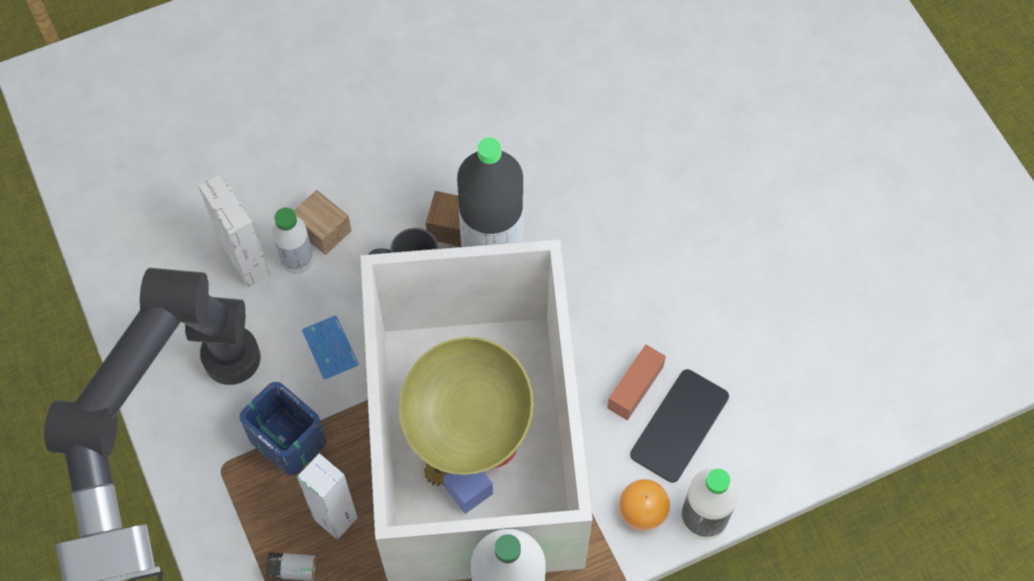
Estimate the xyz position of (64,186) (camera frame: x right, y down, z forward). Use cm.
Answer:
(-67.4, -15.6, 229.3)

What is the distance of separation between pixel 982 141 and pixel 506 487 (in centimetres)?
90.4

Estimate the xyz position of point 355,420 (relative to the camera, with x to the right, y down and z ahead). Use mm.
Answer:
(-225, 181, 2134)

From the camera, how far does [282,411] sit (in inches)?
84.13

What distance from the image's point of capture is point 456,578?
2.034 meters

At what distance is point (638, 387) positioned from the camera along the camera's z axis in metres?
2.113

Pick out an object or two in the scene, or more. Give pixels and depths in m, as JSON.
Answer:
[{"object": "bottle", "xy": [709, 503], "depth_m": 1.953}, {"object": "block", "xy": [468, 489], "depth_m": 2.040}]

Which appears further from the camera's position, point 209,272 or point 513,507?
point 209,272

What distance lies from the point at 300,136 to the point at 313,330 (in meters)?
0.323

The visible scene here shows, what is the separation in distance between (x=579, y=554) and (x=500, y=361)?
10.65 inches

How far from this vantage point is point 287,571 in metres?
2.013

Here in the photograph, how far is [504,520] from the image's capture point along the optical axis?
6.056 ft

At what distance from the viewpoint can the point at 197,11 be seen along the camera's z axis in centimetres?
242.8

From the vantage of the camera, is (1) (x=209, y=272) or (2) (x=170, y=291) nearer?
(2) (x=170, y=291)

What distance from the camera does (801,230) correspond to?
89.09 inches

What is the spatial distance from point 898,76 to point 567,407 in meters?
0.846

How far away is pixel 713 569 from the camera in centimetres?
289.1

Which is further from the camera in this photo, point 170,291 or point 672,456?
point 672,456
